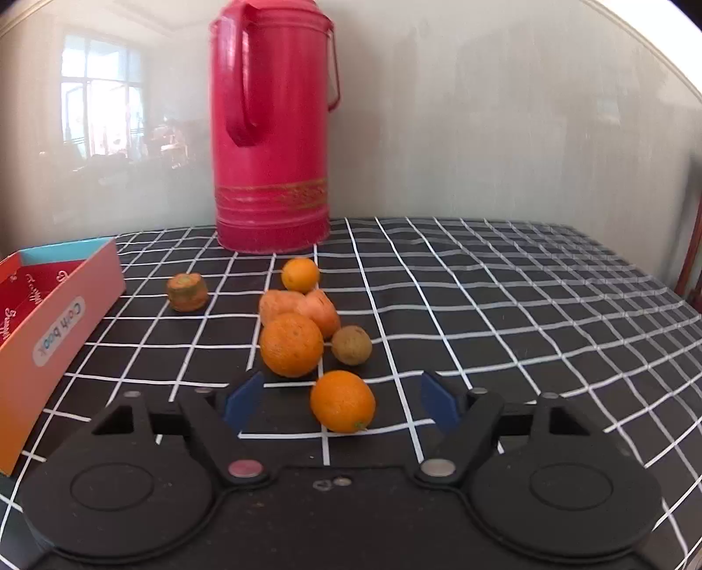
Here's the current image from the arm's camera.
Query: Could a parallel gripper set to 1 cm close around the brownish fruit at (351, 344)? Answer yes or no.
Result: no
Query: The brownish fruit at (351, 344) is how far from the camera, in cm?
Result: That's 19.1 cm.
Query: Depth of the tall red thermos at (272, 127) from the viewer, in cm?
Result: The tall red thermos at (272, 127) sits about 29.2 cm away.
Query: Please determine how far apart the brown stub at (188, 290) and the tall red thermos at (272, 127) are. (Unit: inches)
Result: It's about 7.1 in.
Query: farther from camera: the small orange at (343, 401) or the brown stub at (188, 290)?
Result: The brown stub is the more distant one.
